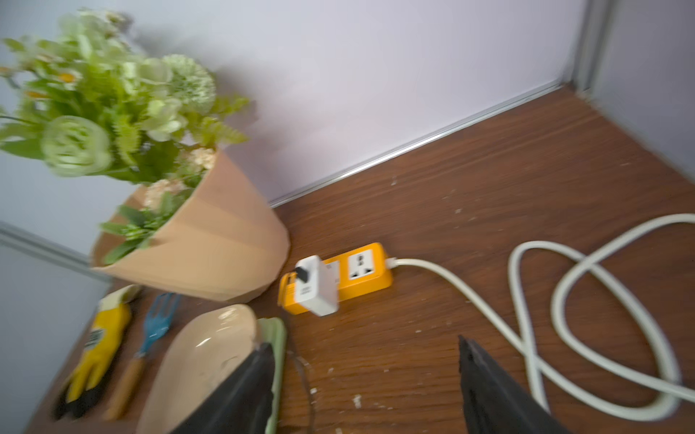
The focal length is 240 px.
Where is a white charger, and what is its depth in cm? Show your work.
Pixel: (315, 282)
Endpoints: (316, 255), (316, 314)
Size in pixels = 314 − 255 = 59 px
Actual size ≈ 6.7 cm
Depth = focal length × actual size ÷ size in pixels = 240 × 6.7 ÷ 59 = 27.3 cm
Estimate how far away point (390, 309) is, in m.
0.304
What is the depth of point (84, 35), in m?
0.254
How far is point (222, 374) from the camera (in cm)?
31.4
